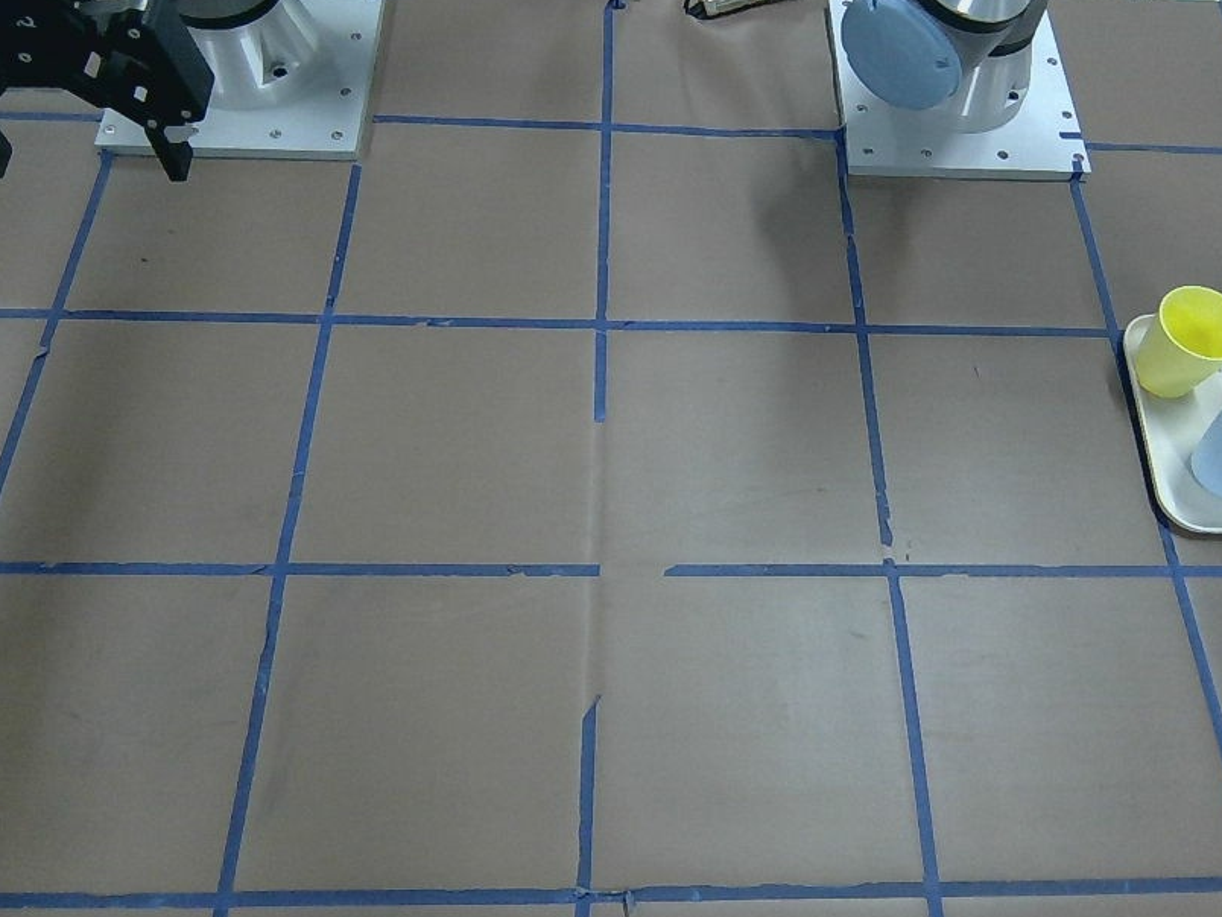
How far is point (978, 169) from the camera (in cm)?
108.0
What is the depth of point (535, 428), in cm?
91.2
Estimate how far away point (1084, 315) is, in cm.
99.8
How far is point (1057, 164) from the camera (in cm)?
108.1
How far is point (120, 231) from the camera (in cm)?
99.5
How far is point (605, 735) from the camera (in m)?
0.789
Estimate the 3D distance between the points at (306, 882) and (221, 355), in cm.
45.4
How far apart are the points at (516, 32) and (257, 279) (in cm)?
40.0
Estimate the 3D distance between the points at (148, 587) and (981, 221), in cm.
81.6
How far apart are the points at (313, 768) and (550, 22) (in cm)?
80.0
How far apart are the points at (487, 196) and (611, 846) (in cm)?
61.0
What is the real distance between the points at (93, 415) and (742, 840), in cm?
63.8
